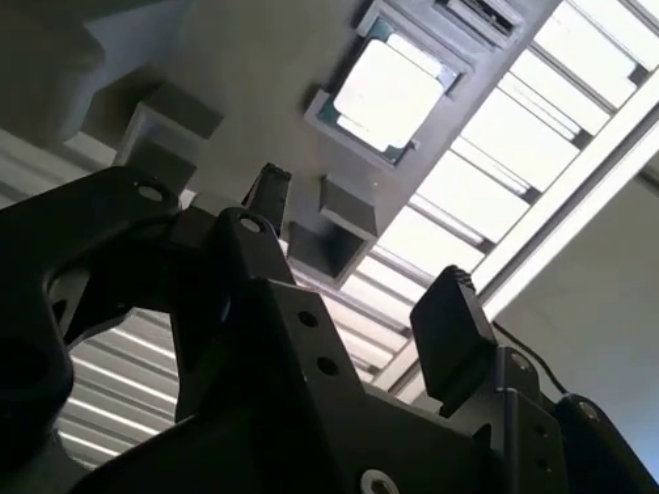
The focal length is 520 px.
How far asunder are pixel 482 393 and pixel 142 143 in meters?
0.212

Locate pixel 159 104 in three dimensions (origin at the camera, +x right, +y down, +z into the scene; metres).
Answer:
(-0.076, -0.064, 0.236)

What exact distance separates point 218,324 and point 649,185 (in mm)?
585

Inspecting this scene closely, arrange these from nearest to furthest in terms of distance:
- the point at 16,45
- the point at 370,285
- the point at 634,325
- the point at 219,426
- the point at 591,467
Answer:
the point at 219,426 → the point at 591,467 → the point at 16,45 → the point at 370,285 → the point at 634,325

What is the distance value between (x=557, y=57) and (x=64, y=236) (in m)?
0.253

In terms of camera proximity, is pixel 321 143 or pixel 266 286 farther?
pixel 321 143

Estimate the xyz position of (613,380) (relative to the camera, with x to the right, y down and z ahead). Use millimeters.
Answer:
(853, 401, 1509)

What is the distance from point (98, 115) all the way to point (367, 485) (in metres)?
0.260

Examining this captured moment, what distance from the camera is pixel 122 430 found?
0.391m

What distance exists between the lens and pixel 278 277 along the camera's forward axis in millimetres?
95

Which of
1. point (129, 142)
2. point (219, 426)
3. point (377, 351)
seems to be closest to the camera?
point (219, 426)

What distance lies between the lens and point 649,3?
0.805ft

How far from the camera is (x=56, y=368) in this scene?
0.205 feet

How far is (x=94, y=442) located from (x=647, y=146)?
1.402ft

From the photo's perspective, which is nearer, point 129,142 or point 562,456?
point 562,456

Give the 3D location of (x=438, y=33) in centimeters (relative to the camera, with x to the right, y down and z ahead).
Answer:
(5.2, -10.1, 24.5)

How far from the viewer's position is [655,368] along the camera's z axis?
4.868ft

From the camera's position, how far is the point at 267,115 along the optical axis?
0.267 metres

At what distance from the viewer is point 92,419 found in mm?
385

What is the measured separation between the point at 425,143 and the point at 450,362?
0.553 feet

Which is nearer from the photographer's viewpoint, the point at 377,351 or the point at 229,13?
the point at 229,13

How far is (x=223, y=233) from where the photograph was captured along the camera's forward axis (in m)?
0.104

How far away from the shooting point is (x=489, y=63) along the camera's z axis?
0.823ft
